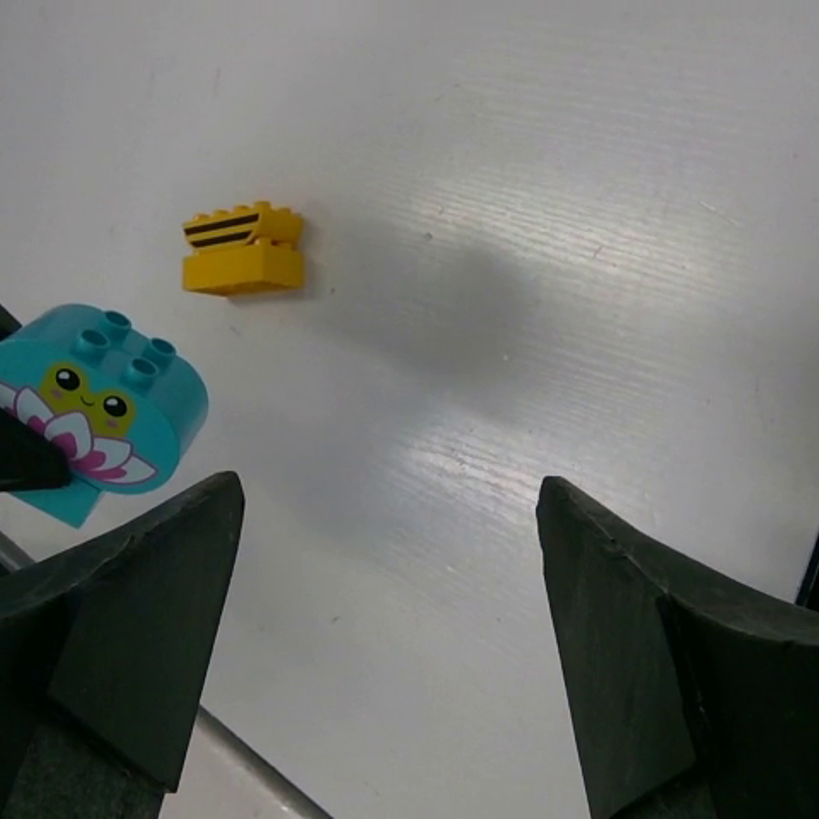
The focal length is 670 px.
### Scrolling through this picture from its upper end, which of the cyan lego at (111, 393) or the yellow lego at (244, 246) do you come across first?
The yellow lego.

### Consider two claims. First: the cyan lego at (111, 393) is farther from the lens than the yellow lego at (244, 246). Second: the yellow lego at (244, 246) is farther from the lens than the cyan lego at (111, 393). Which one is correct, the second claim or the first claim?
The second claim.

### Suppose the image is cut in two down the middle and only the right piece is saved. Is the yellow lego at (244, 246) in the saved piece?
No.

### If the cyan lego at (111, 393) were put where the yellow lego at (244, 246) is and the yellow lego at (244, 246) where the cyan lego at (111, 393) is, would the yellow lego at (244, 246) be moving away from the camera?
No.

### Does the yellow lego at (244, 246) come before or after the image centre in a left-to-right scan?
Before.

